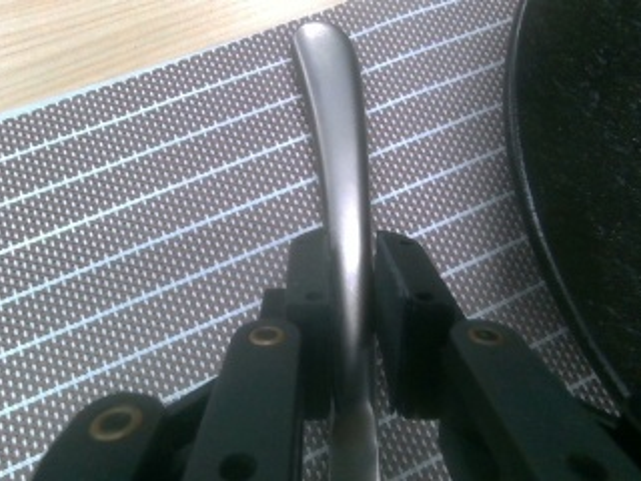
What's the 3D distance the point at (129, 247) to the metal utensil handle near (337, 151)?
2.3 inches
From this vantage point, how far off is the metal utensil handle near (337, 151)?
3.9 inches
Say the depth of the point at (81, 149).
4.6 inches
